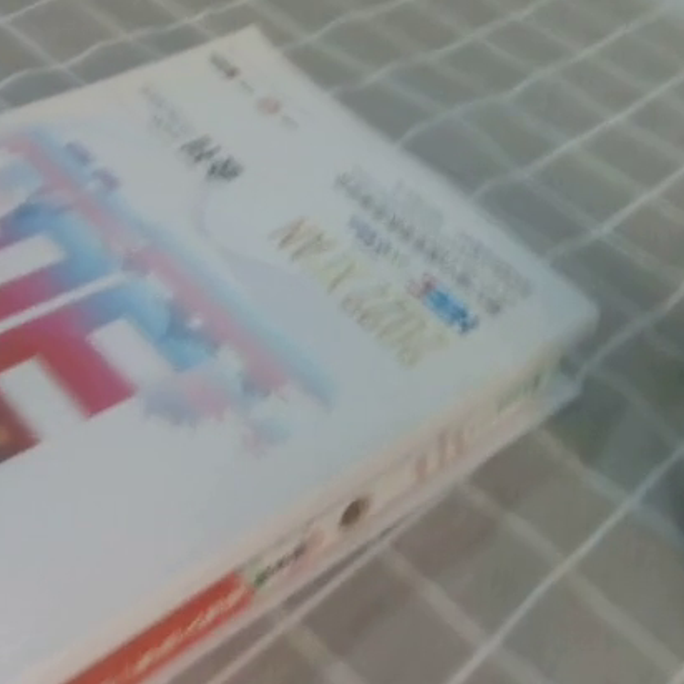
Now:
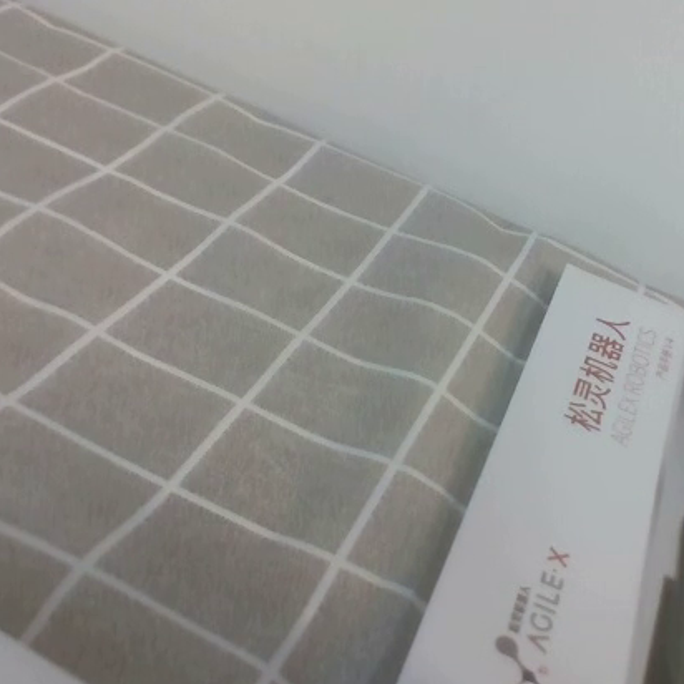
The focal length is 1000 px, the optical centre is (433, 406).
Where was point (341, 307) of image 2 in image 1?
out of view
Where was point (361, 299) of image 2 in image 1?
out of view
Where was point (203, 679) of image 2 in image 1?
[607, 316]
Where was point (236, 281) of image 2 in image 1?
[654, 131]
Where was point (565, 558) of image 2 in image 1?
out of view
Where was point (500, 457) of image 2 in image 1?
out of view
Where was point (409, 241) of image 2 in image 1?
out of view
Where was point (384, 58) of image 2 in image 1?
out of view
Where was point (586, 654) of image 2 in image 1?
out of view
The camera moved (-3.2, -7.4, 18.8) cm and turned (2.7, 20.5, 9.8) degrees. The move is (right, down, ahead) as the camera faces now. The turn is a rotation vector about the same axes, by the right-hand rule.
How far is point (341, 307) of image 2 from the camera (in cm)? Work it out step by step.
Match in image 1: out of view, so can't triangulate
Estimated depth: about 32.9 cm
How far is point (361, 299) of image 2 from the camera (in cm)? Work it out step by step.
Match in image 1: out of view, so can't triangulate
Estimated depth: about 33.5 cm
